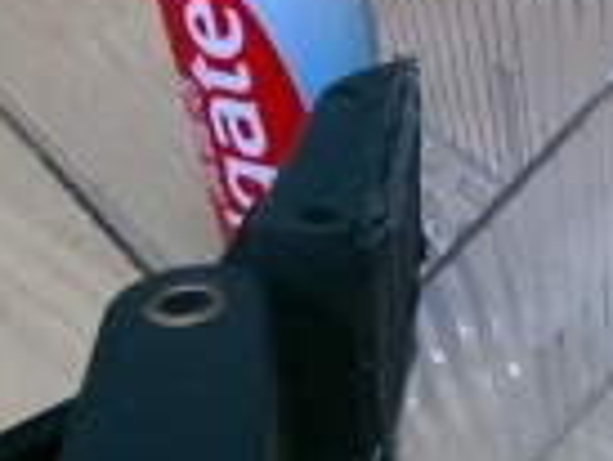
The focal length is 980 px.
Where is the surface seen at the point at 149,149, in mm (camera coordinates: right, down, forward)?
(-34, -19, 231)

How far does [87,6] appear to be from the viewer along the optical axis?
200 millimetres

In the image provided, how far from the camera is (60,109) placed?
207mm

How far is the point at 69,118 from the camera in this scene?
0.687ft

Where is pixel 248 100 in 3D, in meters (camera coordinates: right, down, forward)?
(-0.010, -0.023, 0.177)

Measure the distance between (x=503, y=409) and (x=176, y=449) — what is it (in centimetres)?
12.2

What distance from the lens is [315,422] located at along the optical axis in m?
0.08

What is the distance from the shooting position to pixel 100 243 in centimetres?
28.3

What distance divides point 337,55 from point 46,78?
0.199 ft

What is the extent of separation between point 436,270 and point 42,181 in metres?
0.20

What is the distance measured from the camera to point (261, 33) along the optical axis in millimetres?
172

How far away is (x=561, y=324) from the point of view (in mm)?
166

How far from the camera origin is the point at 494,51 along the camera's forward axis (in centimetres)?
20.7

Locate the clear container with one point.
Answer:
(548, 132)
